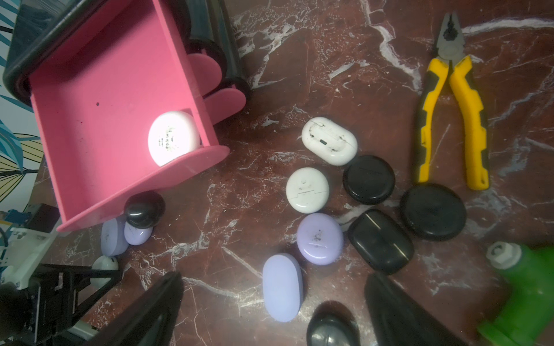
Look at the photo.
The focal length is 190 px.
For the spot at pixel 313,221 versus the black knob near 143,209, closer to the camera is the black knob near 143,209.
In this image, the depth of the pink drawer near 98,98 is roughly 21.0 cm.
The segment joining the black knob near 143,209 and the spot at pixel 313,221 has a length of 16.0 cm.
